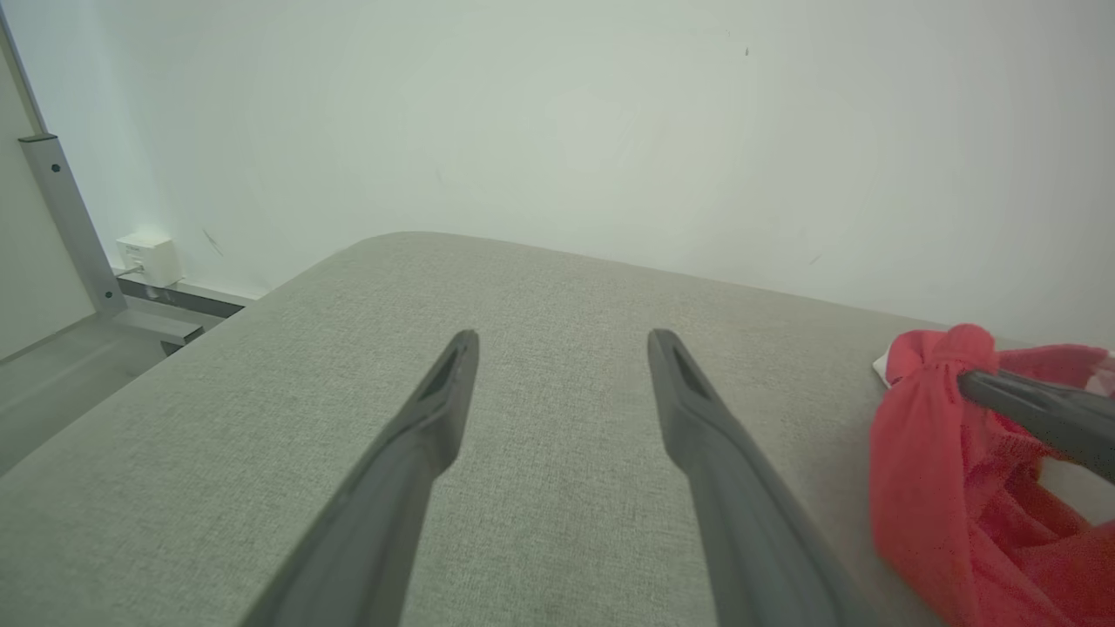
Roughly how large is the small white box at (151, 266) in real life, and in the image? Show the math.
True size ≈ 10.1 cm
Opposite edges: (142, 234), (158, 287)
Apparent size = √((158 - 142)² + (287 - 234)²) = 55 px
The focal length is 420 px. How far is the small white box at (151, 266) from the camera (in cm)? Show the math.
Distance = focal length × true size / apparent size = 420 × 10.1 / 55 = 77.1 cm
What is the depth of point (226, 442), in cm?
22.4
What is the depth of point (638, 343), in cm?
33.5
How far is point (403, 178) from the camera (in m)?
0.667
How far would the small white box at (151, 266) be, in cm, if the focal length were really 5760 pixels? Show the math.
Distance = focal length × true size / apparent size = 5760 × 10.1 / 55 = 1057.7 cm
